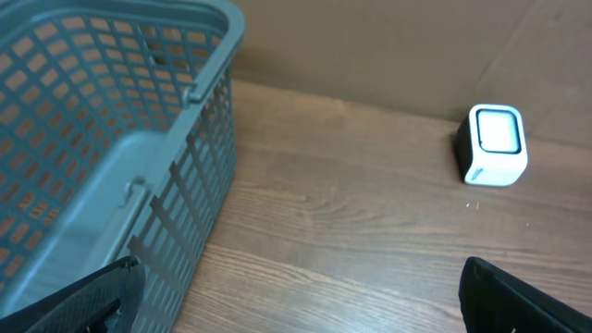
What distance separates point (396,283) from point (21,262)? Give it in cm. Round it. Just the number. 54
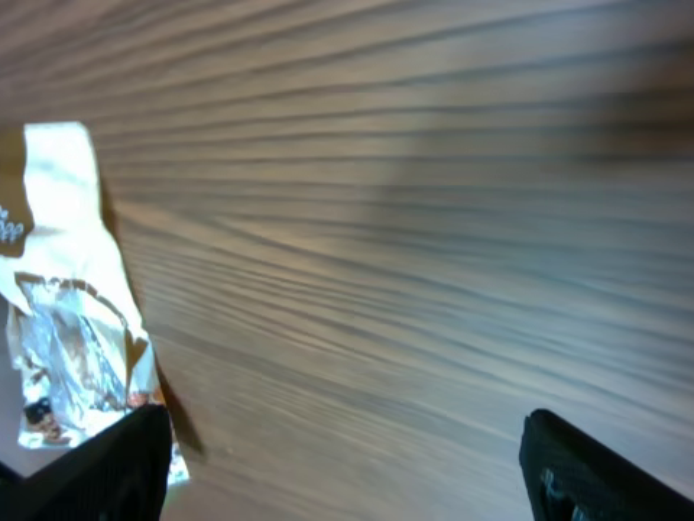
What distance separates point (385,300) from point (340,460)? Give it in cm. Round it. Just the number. 11
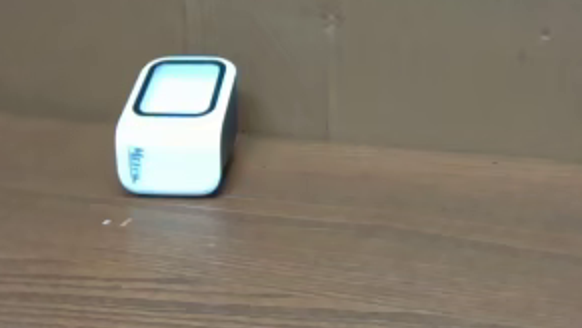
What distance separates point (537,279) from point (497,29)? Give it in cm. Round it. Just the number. 24
